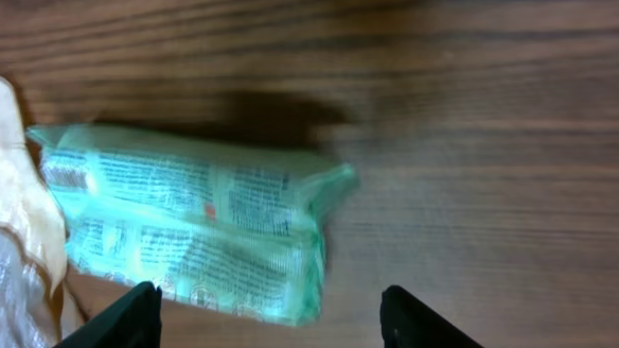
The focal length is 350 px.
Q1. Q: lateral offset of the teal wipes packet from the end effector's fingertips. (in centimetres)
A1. 3.0 centimeters to the left

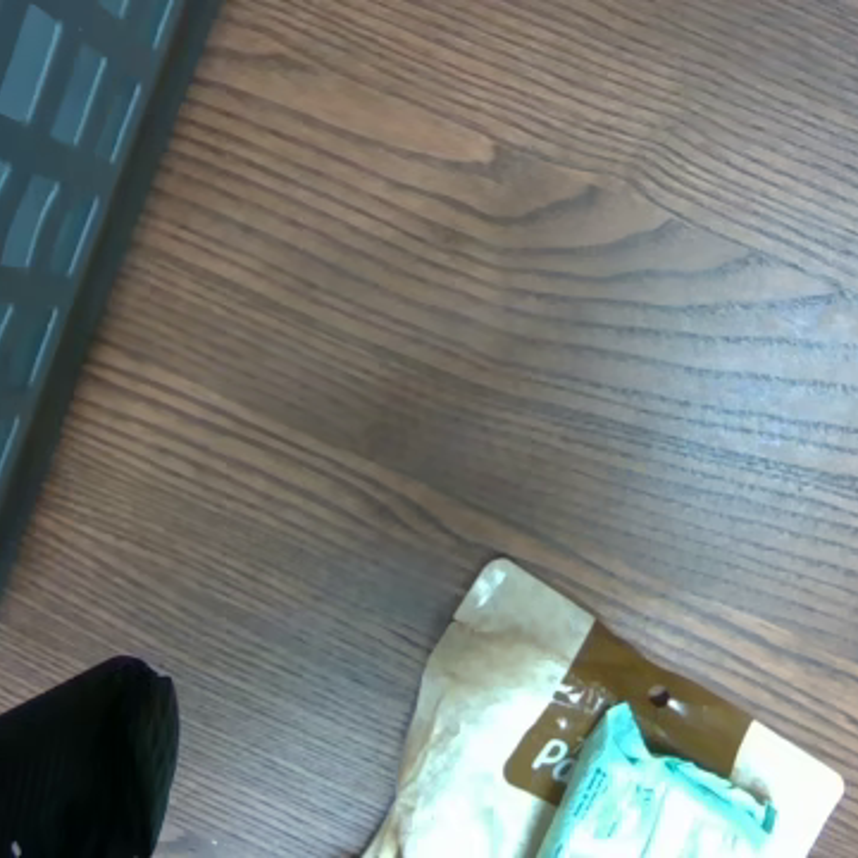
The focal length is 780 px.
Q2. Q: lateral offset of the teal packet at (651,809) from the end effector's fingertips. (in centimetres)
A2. 3.7 centimeters to the right

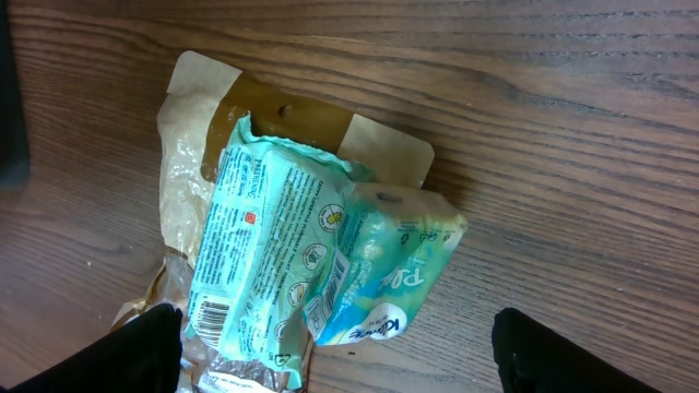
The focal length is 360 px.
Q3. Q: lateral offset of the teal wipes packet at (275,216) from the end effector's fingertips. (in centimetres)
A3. 3.3 centimeters to the left

